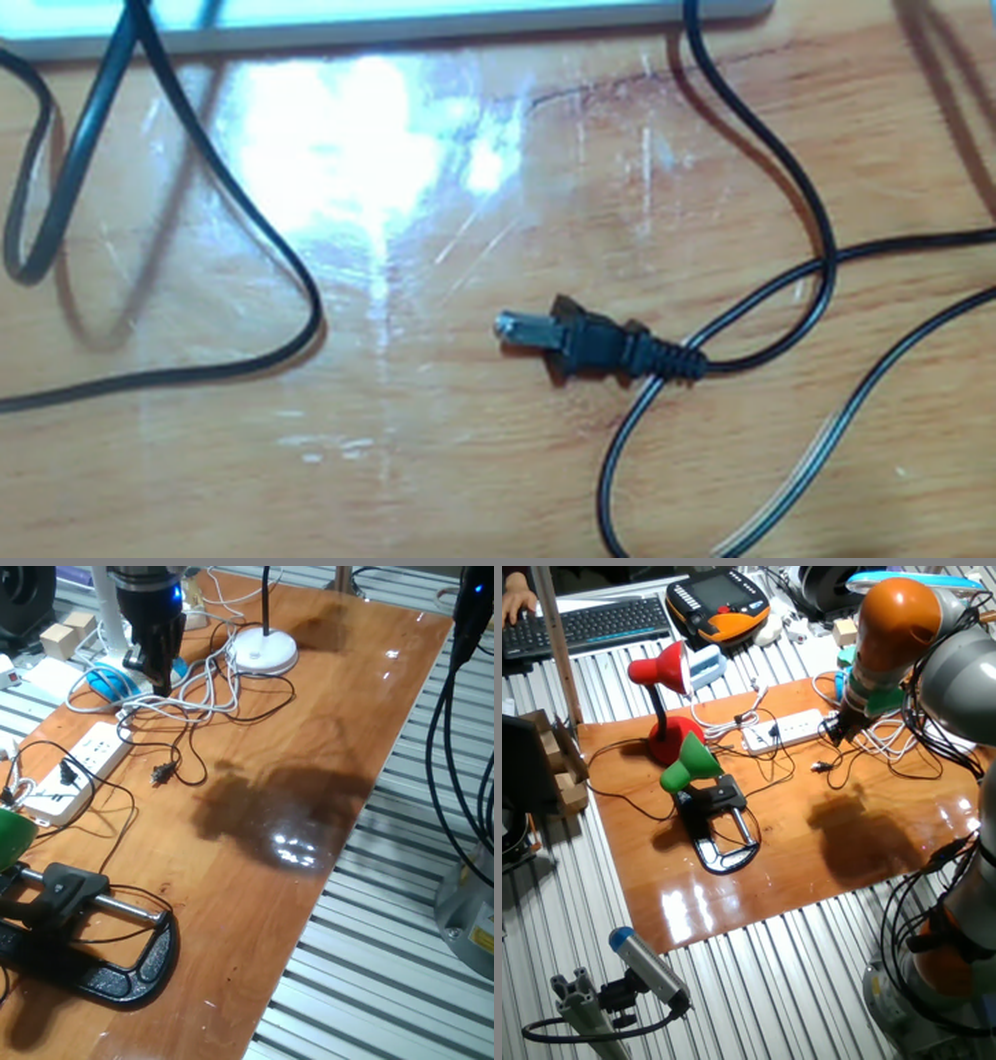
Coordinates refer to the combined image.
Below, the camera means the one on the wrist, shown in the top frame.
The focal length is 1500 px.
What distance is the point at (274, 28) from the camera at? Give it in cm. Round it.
40 centimeters

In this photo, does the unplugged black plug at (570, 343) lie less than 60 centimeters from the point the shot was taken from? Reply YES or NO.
YES

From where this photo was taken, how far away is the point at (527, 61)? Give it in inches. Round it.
17 inches

